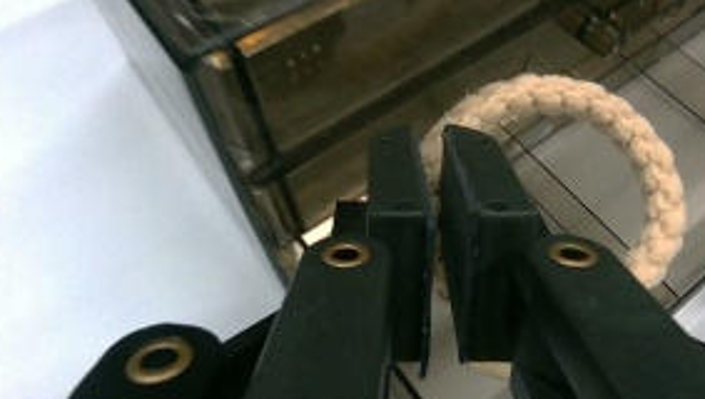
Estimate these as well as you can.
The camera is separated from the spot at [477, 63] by 13 cm.
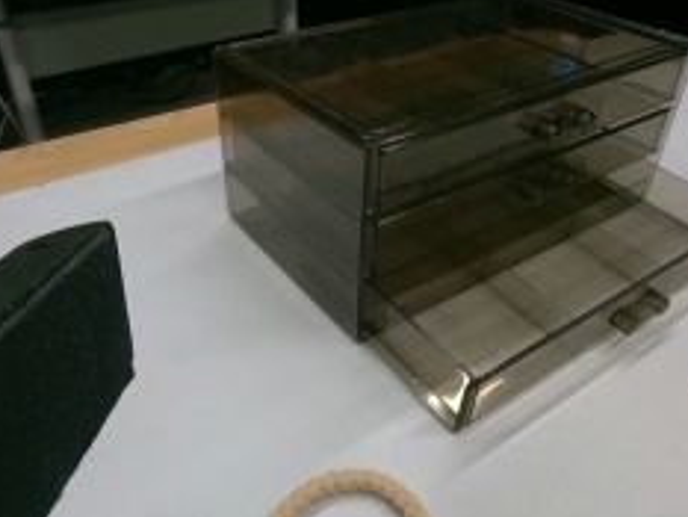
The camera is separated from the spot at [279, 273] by 35 cm.
